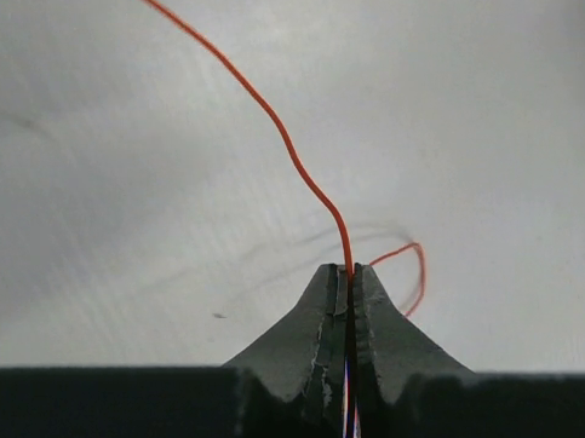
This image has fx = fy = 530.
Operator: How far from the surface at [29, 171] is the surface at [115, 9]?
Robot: 2.6 inches
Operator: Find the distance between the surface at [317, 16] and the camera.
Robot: 8.7 inches
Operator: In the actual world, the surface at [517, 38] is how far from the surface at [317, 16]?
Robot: 4.6 inches
